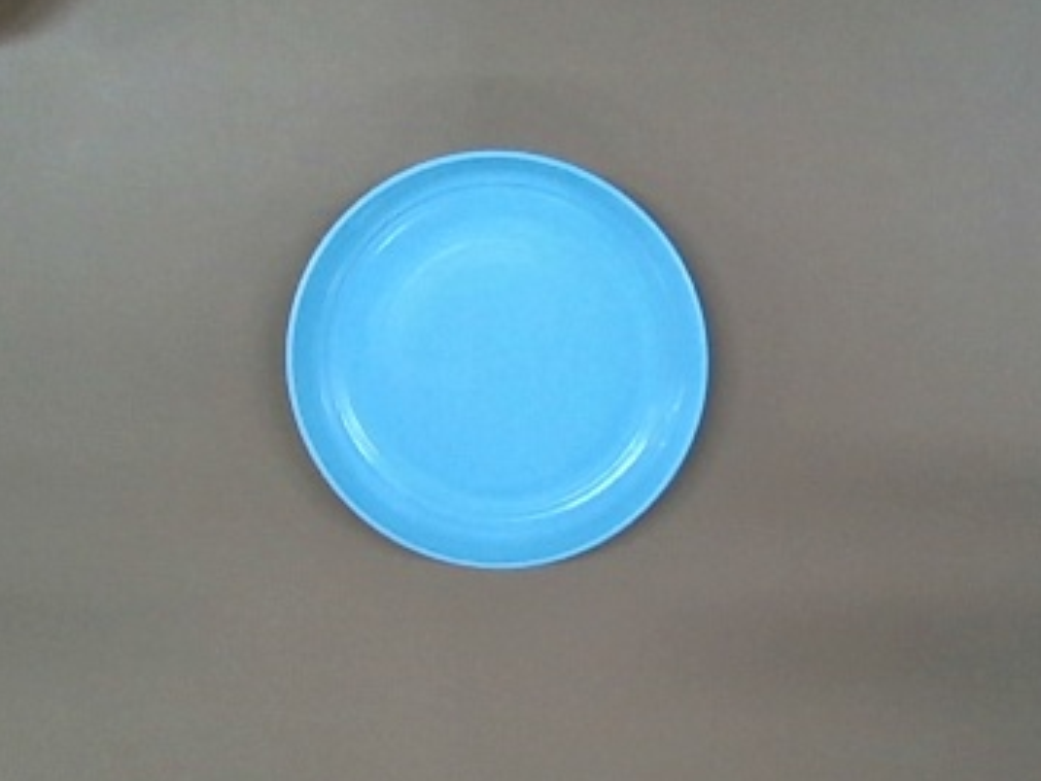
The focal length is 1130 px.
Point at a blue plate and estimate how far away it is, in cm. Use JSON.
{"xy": [494, 354], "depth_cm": 55.2}
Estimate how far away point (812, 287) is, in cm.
54.9
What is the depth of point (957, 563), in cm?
57.7
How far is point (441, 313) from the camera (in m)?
0.548
